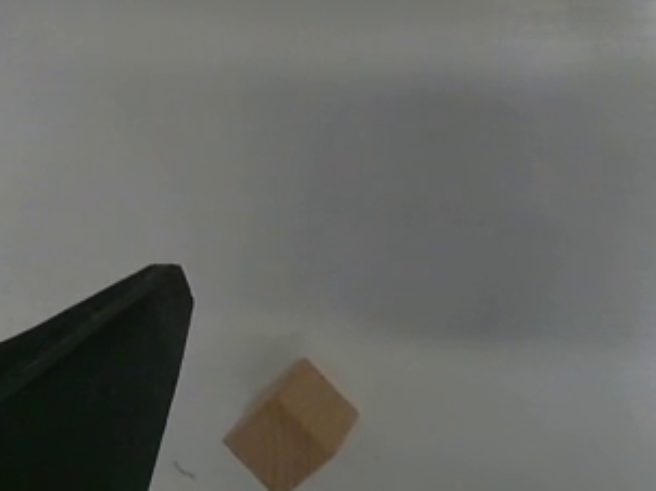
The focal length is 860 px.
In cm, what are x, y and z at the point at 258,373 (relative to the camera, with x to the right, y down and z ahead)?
(-2.5, 4.7, 33.0)

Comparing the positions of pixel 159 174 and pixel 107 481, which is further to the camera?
pixel 159 174

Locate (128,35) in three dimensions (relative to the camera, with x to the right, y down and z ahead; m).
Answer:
(-0.069, -0.074, 0.306)

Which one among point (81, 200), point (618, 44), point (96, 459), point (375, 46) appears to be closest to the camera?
point (96, 459)

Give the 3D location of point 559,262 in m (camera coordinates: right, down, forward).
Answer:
(0.078, 0.006, 0.282)

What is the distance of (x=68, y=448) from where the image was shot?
4.36 inches

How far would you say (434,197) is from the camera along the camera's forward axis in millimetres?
289

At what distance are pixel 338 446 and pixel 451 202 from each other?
0.092 m

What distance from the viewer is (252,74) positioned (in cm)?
29.6

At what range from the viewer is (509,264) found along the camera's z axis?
287mm

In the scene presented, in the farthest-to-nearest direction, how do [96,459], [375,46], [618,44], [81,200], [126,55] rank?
[81,200]
[126,55]
[375,46]
[618,44]
[96,459]

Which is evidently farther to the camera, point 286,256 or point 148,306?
point 286,256

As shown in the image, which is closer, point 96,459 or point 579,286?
point 96,459

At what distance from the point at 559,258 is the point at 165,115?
0.484ft

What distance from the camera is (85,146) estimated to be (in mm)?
325

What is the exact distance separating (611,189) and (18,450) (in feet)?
0.706

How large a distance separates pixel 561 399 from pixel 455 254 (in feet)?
0.209

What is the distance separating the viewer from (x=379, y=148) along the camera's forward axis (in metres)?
0.290

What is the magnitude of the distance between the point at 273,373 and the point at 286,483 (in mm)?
42

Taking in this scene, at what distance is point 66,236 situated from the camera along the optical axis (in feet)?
1.111

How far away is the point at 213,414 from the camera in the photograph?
13.46 inches

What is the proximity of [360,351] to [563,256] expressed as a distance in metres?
0.082

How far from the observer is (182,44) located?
301 mm
